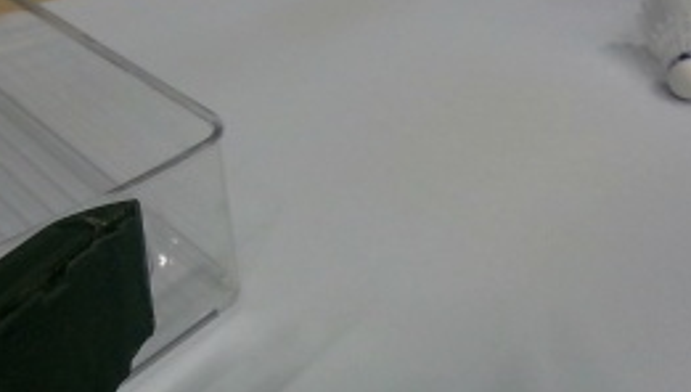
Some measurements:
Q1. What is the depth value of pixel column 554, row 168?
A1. 29.6 centimetres.

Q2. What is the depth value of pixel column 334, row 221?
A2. 26.0 centimetres.

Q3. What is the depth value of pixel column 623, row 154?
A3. 30.6 centimetres.

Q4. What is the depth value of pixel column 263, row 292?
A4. 22.8 centimetres.

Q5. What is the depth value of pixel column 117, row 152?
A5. 25.2 centimetres.

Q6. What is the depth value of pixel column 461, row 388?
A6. 19.8 centimetres.

